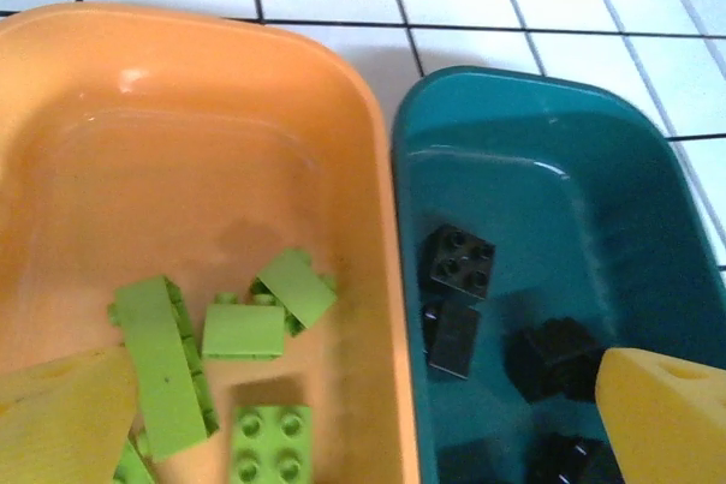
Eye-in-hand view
To align with the gripper, the dark teal tray at 649,148 must be shifted in the image frame to the left.
to line up with the gripper, the orange plastic tray at 48,148 should go in the frame to the right.
